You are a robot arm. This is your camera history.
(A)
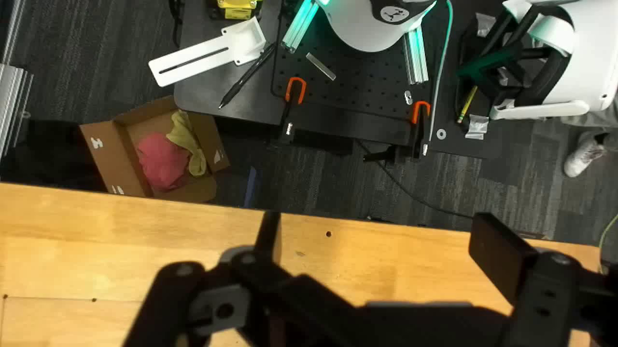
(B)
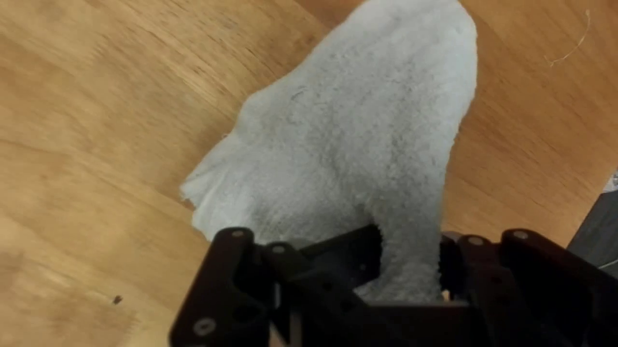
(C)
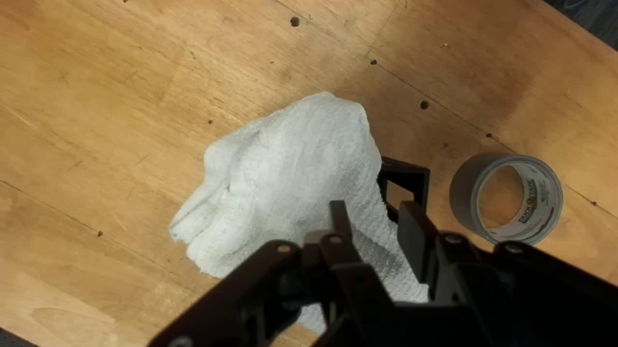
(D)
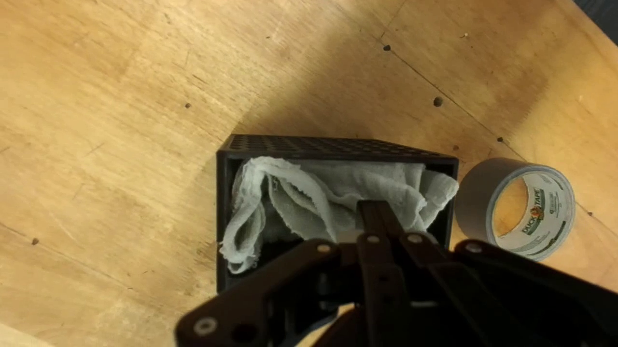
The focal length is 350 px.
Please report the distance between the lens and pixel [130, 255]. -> 0.31 metres
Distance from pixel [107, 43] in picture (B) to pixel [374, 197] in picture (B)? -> 0.18 metres
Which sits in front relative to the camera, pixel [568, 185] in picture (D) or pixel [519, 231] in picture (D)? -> Pixel [568, 185] in picture (D)
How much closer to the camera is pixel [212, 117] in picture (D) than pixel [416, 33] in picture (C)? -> 0.06 metres
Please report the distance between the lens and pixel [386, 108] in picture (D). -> 0.32 metres
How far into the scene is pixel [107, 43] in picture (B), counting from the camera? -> 0.21 metres
